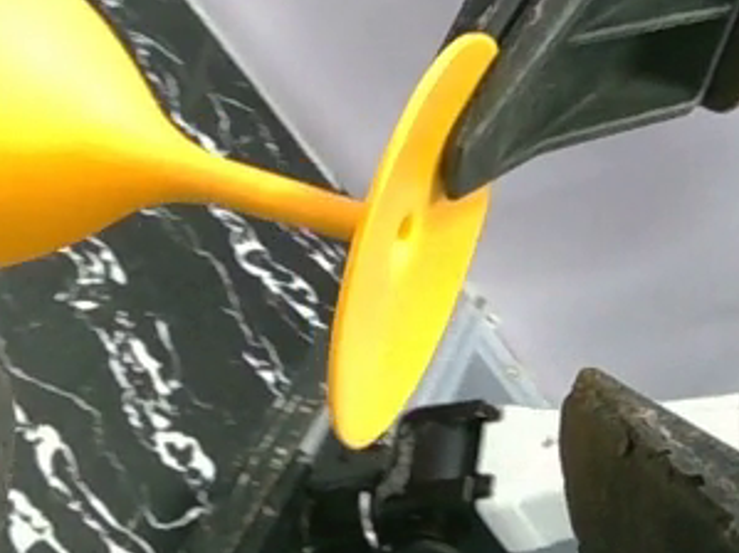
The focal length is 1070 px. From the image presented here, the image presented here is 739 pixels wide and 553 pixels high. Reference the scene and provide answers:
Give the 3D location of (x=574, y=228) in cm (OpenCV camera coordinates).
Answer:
(15.6, -3.7, 83.1)

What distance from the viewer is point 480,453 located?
57.8cm

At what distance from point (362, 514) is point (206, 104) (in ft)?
1.00

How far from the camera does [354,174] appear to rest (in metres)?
0.84

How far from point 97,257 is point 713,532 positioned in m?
0.56

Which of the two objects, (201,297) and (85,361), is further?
(201,297)

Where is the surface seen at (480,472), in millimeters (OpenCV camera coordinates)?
(58, 103, 571)

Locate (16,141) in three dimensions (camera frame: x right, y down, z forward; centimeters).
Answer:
(-6.4, -2.5, 19.0)

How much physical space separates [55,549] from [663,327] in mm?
515

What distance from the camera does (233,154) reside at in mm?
743

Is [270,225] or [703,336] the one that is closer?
[270,225]

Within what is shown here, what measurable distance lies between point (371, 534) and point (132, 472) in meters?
0.14

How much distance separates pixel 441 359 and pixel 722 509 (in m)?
0.74

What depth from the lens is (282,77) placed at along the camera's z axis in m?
0.81

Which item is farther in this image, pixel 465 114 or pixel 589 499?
pixel 465 114

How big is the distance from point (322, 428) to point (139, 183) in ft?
1.71

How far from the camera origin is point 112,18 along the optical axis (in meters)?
0.70

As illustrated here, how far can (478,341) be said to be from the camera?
0.89m

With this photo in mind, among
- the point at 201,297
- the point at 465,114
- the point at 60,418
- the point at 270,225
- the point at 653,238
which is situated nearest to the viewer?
the point at 465,114

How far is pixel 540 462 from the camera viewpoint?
56.4 centimetres

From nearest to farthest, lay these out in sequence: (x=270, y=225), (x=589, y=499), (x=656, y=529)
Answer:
(x=656, y=529), (x=589, y=499), (x=270, y=225)

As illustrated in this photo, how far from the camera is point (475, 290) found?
900 millimetres

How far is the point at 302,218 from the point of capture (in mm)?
196
